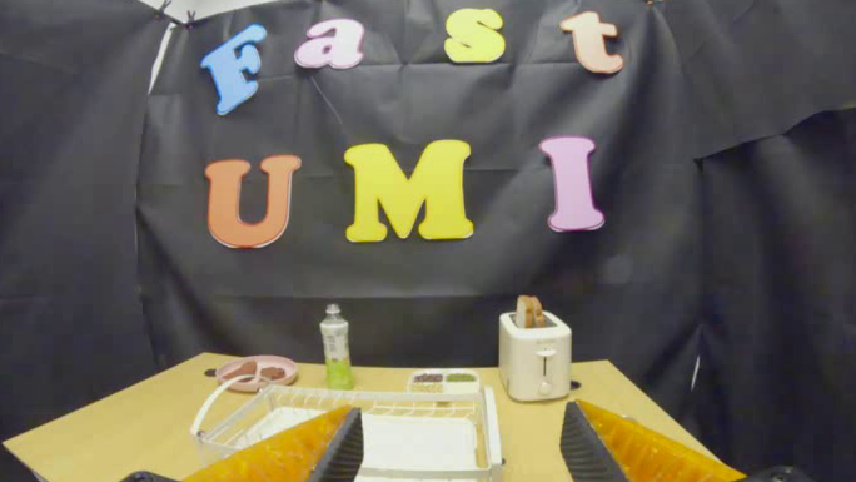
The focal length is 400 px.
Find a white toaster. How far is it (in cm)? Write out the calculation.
Pixel: (536, 354)
Edge pixels: (500, 357), (570, 355)
Size in pixels = sqrt((570 - 500)**2 + (357 - 355)**2) = 70 px
Real size ~ 13.5 cm
Depth = focal length * real size / size in pixels = 400 * 13.5 / 70 = 77.1 cm
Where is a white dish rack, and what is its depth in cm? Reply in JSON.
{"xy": [417, 446], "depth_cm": 54.7}
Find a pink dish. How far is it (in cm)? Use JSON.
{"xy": [265, 369], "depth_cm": 87.3}
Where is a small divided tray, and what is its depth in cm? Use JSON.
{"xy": [446, 381], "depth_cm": 85.7}
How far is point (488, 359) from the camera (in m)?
1.071
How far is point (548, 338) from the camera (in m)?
0.733
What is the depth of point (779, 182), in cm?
69.2
